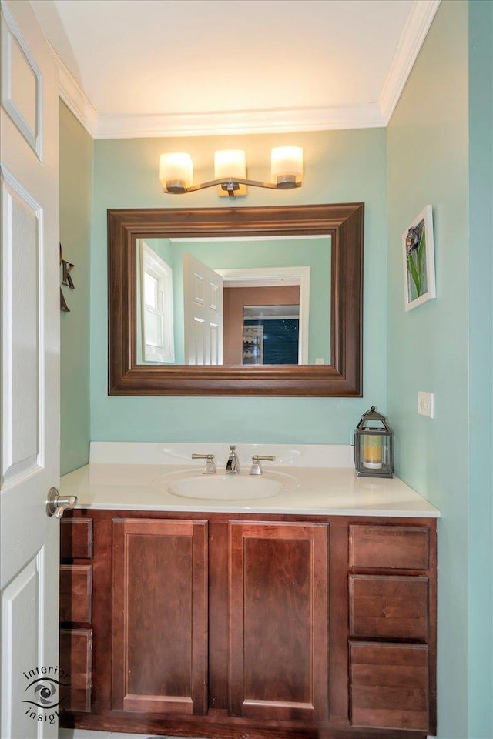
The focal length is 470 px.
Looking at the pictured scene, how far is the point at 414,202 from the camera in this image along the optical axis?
174 centimetres

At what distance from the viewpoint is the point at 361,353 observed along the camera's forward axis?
7.01ft

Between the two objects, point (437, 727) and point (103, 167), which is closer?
point (437, 727)

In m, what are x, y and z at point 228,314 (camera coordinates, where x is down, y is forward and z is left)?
(-0.26, 2.18, 0.08)

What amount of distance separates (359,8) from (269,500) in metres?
1.70

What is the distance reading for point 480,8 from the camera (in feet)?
4.11

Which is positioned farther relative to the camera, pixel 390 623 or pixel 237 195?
pixel 237 195

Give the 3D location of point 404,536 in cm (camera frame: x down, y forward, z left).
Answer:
(55, 153, -52)

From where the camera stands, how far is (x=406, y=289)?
179cm

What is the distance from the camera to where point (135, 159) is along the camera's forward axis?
223 centimetres

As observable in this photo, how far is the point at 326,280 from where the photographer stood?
217cm

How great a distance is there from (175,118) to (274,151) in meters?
0.51

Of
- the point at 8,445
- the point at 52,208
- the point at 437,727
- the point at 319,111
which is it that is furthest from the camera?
the point at 319,111

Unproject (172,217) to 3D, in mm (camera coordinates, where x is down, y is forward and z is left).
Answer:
(-724, 2215, 354)

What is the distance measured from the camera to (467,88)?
1.26 meters

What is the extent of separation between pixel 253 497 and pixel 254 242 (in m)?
1.16

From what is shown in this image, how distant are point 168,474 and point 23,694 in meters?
1.07

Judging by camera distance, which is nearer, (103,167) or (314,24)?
(314,24)

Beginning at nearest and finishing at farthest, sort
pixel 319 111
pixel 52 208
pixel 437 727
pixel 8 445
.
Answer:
1. pixel 8 445
2. pixel 52 208
3. pixel 437 727
4. pixel 319 111

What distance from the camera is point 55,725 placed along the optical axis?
1146mm

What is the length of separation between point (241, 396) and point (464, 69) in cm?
146

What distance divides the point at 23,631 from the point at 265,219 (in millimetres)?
1822

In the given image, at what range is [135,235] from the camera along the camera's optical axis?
2.23 metres
